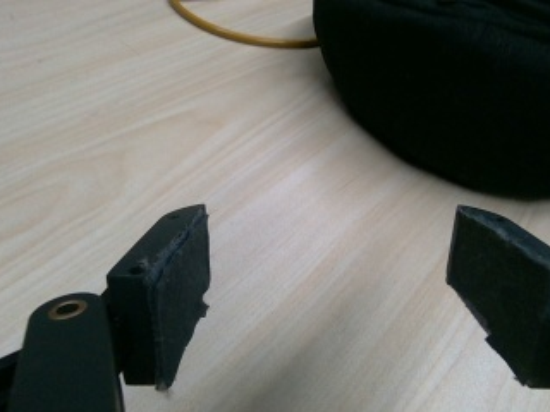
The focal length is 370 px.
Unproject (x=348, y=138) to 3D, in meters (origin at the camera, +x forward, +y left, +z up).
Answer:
(0.220, -0.044, 0.040)

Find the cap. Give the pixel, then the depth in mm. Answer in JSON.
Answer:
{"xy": [490, 88], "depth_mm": 168}

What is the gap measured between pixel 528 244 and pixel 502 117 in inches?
4.92

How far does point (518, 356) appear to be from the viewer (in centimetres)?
7.3

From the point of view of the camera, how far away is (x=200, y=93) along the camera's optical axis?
23.0cm

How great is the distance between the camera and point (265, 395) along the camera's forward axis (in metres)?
0.132

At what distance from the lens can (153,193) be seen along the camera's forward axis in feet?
0.594

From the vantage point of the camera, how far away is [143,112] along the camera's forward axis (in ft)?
0.702

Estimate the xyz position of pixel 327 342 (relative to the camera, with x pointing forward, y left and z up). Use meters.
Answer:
(0.146, -0.021, -0.054)

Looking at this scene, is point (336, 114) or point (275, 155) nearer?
point (275, 155)

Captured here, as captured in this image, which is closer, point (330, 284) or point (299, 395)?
point (299, 395)

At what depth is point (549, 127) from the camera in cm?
16.8

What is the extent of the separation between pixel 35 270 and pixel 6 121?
0.093m

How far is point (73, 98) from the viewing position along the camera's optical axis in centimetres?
21.4

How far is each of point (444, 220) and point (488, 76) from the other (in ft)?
0.238

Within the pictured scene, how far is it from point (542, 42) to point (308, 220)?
0.433ft

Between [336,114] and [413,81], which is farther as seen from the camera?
[336,114]

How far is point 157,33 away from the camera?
0.865 feet
